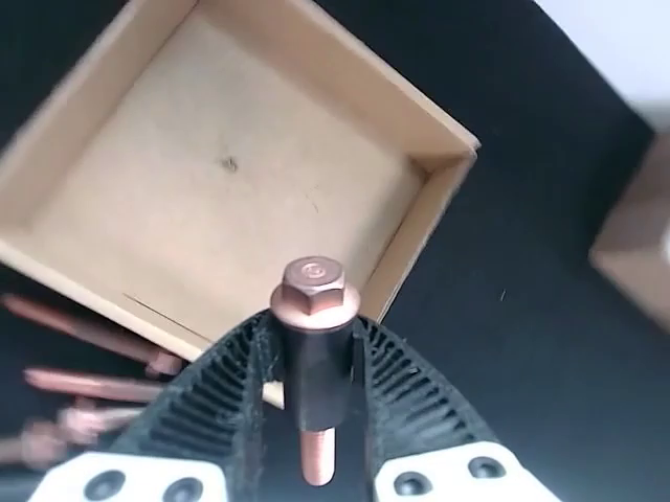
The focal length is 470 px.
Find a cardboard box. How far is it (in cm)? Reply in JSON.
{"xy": [210, 209], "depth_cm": 23.7}
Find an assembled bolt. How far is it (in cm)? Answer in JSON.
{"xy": [315, 292], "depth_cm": 11.7}
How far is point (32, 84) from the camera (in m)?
0.217
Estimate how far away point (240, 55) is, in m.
0.247
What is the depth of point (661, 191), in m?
0.294
